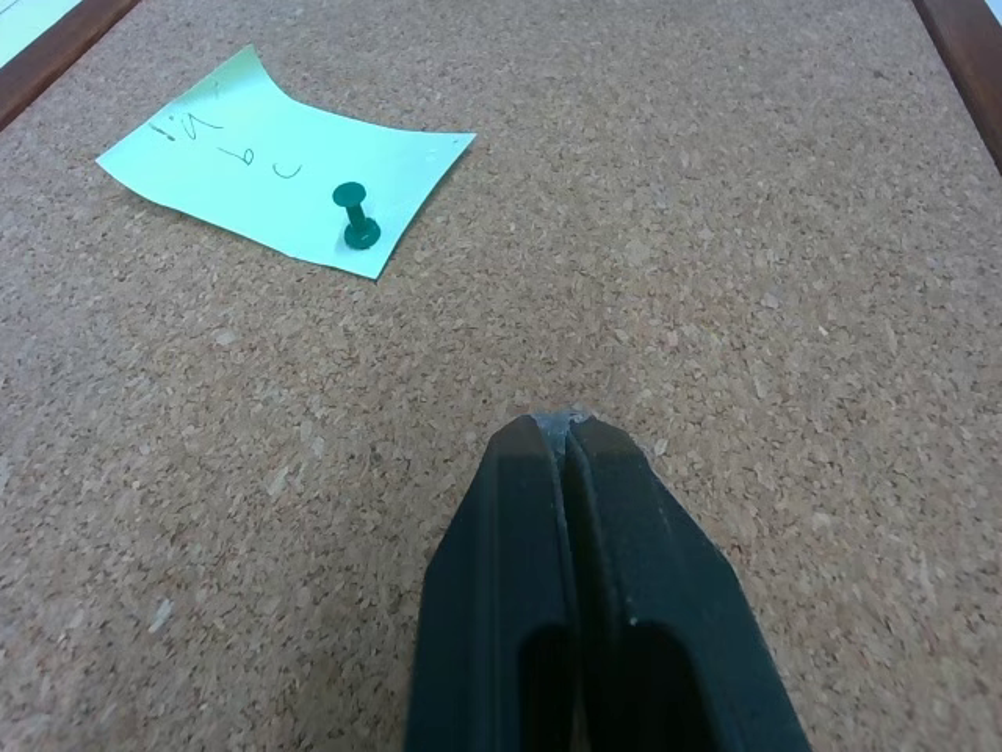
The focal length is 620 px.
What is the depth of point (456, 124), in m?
0.16
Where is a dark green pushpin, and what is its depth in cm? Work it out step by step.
Pixel: (349, 195)
Opposite edges: (347, 184), (366, 248)
Size in pixels = √((366 - 347)² + (248 - 184)²) = 67 px
Physical size ≈ 1.4 cm
Depth = focal length × physical size / size in pixels = 620 × 1.4 / 67 = 13.0 cm
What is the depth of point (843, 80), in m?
0.17
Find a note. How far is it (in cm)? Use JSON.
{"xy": [235, 155], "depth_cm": 15.7}
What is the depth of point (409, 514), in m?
0.10
